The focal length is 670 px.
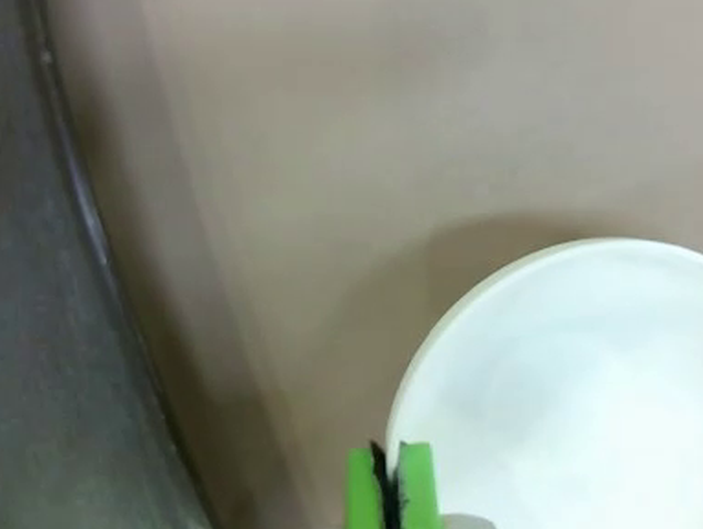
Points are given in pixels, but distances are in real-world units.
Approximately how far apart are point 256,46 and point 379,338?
84 millimetres

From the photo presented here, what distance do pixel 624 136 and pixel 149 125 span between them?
132 millimetres

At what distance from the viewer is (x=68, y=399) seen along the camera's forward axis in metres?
0.170

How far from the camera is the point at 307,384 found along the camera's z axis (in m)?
0.181

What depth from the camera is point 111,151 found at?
0.159m

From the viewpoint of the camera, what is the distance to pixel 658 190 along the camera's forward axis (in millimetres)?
185

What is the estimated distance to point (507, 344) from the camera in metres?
0.156

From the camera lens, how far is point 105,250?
16.3cm

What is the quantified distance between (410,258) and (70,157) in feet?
0.303

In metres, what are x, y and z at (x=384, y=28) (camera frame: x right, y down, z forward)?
(0.008, -0.060, 0.163)

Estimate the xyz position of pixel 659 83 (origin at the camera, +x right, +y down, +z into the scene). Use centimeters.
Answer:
(9.1, -5.3, 17.7)

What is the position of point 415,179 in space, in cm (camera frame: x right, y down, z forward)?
(1.7, -2.2, 17.3)

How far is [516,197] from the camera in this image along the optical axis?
0.178 m

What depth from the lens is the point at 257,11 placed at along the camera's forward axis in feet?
0.516

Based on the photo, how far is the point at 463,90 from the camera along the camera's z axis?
17.0cm

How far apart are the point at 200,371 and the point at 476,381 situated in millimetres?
73

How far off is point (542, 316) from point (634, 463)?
0.055m
